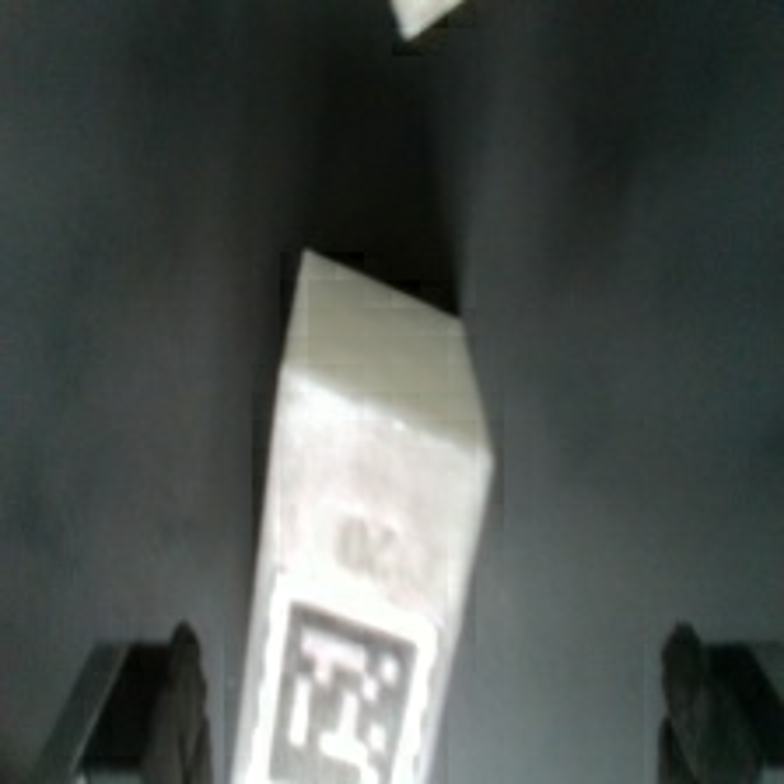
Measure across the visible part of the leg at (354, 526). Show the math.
True span ~ 3.0 cm
Opposite edges: (265, 516), (477, 541)
Apparent span = sqrt((477 - 265)**2 + (541 - 516)**2) = 213 px
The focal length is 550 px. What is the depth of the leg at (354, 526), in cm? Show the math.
Depth = focal length * true span / apparent span = 550 * 3.0 / 213 = 7.7 cm
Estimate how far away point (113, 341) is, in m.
0.10
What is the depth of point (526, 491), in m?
0.11
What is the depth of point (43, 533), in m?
0.11
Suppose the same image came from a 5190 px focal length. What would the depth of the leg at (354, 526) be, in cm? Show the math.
Depth = focal length * true span / apparent span = 5190 * 3.0 / 213 = 73.1 cm
